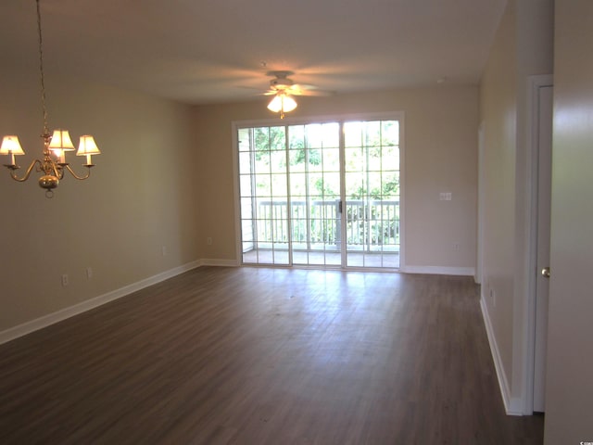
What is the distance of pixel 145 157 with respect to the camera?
6.33 metres

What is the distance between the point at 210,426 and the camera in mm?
2713

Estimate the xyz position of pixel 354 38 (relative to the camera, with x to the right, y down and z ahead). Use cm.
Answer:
(52, -165, 391)

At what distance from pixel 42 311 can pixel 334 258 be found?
4303mm

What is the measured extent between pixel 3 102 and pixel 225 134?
361 cm

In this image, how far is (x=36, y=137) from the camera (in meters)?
4.61

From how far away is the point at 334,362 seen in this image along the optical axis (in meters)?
3.61

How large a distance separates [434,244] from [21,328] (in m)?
5.40

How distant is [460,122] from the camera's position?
636cm

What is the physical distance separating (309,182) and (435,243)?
7.28 feet

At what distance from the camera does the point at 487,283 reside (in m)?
4.42

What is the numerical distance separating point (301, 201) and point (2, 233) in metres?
4.27

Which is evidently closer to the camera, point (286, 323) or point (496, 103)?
point (496, 103)

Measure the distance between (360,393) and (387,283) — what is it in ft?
10.5

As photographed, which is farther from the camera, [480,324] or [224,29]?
[480,324]

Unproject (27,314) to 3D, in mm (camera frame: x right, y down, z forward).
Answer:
(-2765, 947, 4492)

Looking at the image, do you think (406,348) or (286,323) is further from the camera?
(286,323)

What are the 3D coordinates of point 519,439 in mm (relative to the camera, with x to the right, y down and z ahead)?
(1267, 1235, 2486)

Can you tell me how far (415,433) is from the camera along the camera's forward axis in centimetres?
259

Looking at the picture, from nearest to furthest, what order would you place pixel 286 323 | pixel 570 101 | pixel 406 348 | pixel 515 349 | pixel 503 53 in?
pixel 570 101 < pixel 515 349 < pixel 503 53 < pixel 406 348 < pixel 286 323

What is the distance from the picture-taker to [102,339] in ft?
13.9

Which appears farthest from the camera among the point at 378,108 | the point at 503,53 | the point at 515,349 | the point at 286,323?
the point at 378,108

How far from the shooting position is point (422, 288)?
5.81 m
